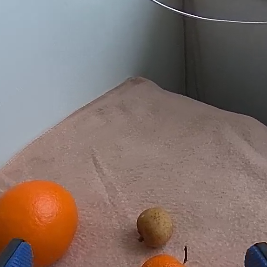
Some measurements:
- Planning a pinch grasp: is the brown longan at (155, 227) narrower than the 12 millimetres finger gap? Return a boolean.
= False
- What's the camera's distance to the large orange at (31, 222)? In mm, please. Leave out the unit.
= 181
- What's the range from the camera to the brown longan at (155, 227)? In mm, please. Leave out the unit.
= 201
